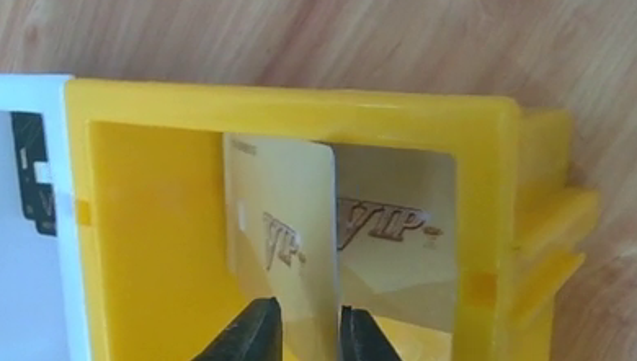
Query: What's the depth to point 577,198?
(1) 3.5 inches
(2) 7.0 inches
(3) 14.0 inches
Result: (2)
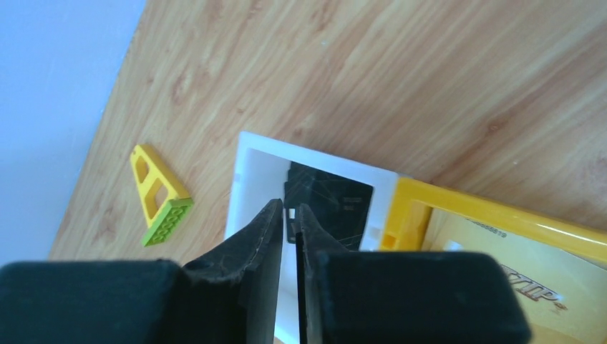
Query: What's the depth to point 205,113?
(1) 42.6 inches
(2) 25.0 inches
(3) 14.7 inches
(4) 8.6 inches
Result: (3)
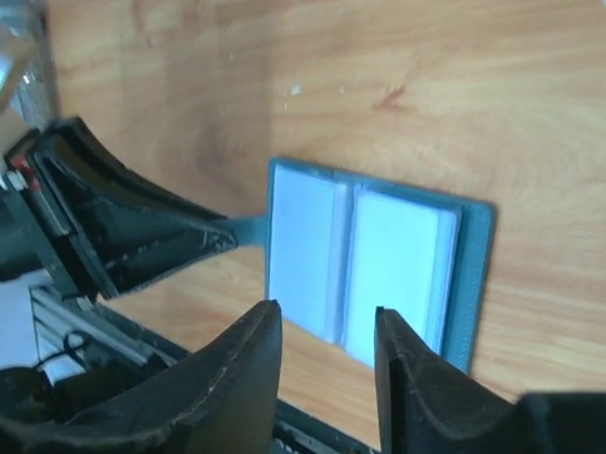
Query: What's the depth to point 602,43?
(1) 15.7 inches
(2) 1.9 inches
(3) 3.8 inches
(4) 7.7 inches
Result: (4)
